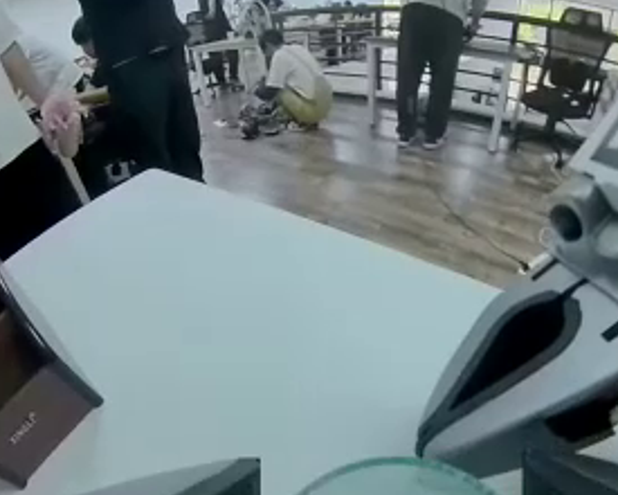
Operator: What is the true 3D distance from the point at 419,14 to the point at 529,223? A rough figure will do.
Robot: 152cm
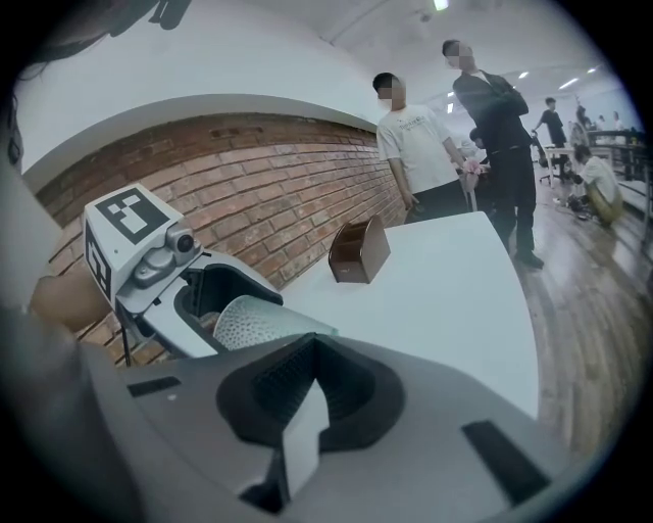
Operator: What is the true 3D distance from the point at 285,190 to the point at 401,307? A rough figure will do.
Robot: 56cm
